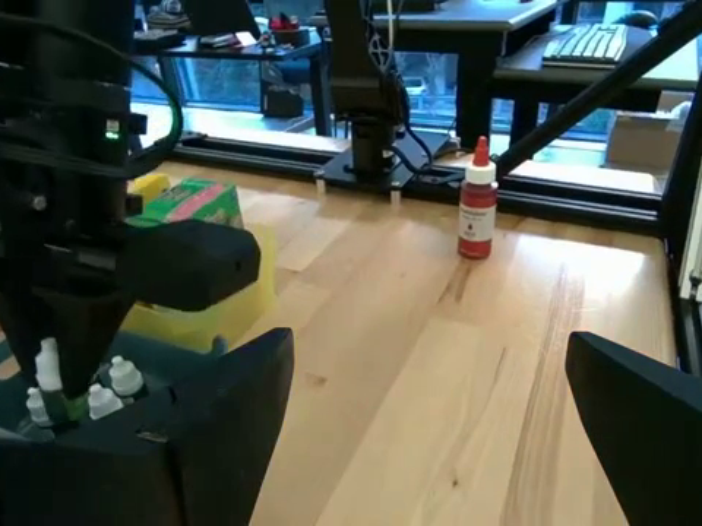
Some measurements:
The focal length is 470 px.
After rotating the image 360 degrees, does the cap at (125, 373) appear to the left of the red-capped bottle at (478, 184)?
yes
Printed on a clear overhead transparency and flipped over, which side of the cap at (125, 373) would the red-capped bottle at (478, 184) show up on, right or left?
left
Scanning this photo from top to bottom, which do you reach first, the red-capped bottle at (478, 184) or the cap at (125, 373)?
the red-capped bottle
